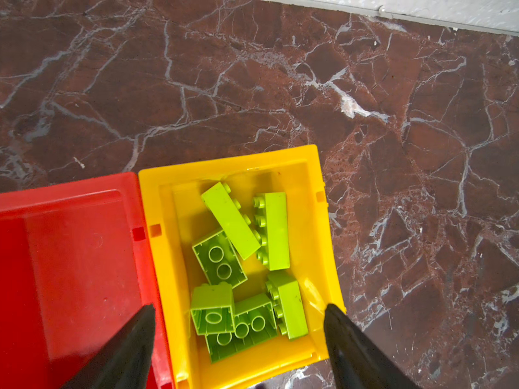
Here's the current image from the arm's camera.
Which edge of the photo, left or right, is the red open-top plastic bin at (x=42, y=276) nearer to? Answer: left
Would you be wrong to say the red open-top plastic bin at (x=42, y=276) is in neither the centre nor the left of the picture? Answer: yes
